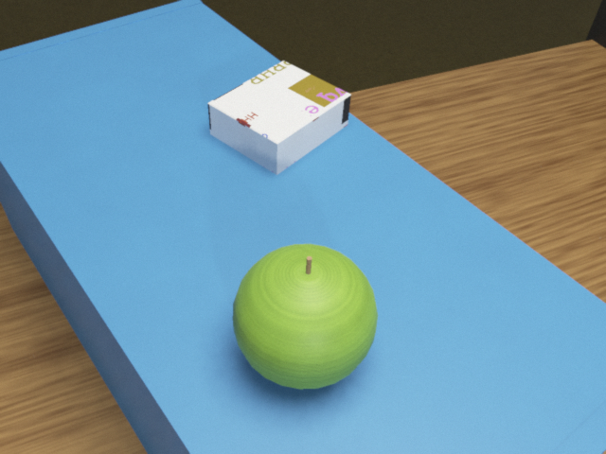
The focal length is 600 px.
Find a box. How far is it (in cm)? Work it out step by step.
Location: (278, 115)
Endpoints: (231, 146), (323, 81)
Span in the image = sqrt((323 - 231)^2 + (146 - 81)^2) = 113 px
Real span: about 8.8 cm
Distance = focal length * real span / span in the image = 600 * 8.8 / 113 = 46.7 cm
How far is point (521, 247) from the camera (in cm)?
38.9
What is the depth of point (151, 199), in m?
0.405
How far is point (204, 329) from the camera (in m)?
0.335
